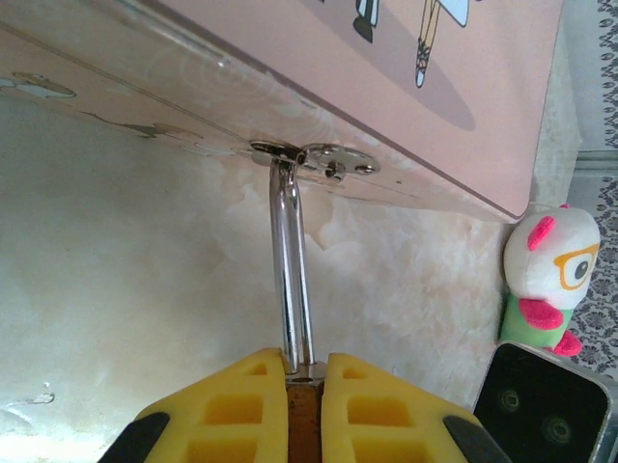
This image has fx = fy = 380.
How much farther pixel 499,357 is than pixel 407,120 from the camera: 2.5 inches.
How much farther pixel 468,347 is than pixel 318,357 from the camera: 7.1 inches.
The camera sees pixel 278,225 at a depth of 3.5 inches.
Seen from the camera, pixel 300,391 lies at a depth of 3.0 inches.
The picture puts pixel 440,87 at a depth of 3.8 inches.
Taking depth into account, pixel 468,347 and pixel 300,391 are 14.6 inches apart.
